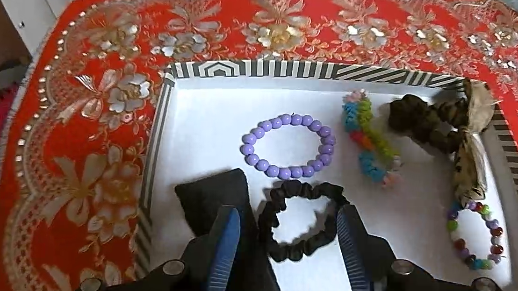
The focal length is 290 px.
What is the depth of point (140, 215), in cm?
16.3
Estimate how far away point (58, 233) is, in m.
0.175
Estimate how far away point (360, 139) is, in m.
0.242
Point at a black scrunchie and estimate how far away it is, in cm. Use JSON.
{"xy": [277, 250], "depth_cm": 18.8}
